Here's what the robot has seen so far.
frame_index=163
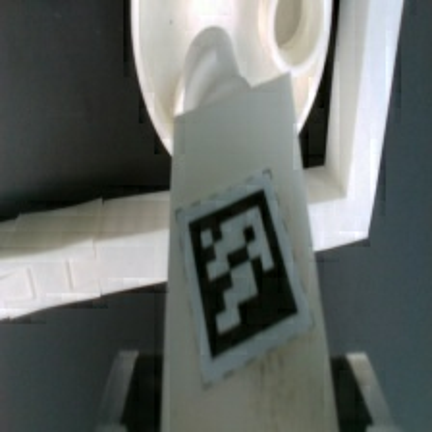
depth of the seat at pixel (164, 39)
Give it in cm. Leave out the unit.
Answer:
16.8
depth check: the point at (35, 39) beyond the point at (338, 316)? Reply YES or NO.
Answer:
NO
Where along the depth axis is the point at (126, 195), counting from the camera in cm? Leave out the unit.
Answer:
19.8
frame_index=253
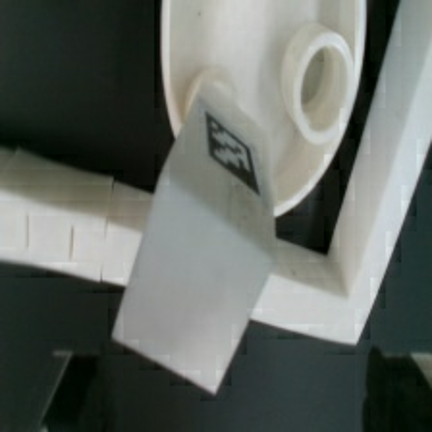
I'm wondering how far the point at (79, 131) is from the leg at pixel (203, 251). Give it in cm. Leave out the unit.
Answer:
11.8
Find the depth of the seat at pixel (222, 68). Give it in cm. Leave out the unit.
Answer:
16.8
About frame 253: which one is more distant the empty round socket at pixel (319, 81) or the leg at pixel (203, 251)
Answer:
empty round socket
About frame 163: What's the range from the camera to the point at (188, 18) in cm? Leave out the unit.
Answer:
16.9
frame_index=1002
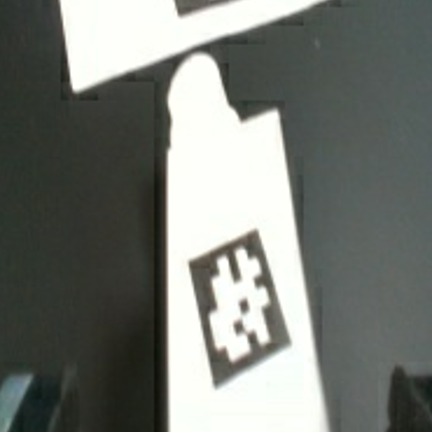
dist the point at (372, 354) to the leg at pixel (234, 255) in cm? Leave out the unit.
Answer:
6.1
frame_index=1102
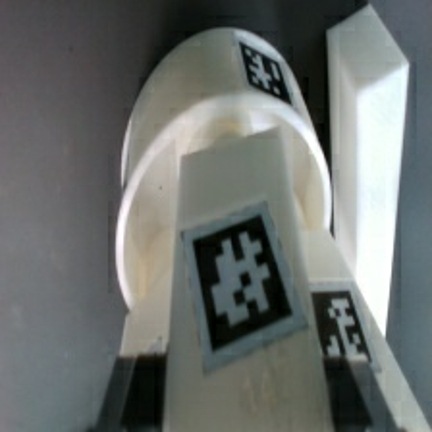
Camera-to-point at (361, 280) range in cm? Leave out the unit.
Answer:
16.7
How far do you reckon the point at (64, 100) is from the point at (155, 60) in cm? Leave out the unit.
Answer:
4.1
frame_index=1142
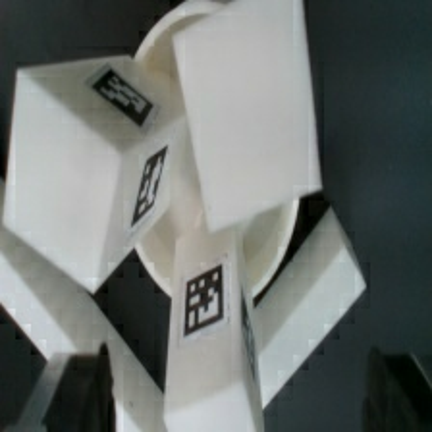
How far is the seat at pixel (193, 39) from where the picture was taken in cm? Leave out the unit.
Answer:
8.4
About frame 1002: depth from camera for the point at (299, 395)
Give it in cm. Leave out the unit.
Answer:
8.2
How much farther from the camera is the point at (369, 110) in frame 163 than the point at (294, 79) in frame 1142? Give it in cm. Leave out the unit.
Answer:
9.3
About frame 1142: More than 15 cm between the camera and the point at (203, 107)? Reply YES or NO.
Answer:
NO
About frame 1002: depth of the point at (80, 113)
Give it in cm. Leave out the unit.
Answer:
15.3
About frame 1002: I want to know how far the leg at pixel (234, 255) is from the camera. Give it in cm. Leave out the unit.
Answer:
9.3
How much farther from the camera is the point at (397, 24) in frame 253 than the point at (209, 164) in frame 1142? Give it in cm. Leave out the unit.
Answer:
9.3
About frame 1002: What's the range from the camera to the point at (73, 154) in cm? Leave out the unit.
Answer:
14.6
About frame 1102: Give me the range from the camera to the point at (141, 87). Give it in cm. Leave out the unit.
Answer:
13.7
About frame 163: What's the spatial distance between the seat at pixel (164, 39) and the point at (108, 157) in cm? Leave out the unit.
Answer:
5.6
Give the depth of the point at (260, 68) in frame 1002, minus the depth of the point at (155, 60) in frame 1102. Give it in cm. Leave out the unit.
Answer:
3.8
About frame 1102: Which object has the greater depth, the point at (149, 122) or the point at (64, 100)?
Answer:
point at (64, 100)
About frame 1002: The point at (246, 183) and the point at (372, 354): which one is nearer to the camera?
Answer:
point at (246, 183)
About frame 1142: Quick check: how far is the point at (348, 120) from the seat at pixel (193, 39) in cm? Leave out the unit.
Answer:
13.2
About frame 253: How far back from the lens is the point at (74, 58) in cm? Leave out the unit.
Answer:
16.0
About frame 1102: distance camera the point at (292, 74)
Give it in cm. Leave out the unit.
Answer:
13.6
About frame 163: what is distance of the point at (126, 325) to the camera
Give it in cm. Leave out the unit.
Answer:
22.6
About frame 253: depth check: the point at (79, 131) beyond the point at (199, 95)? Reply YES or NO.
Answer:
YES
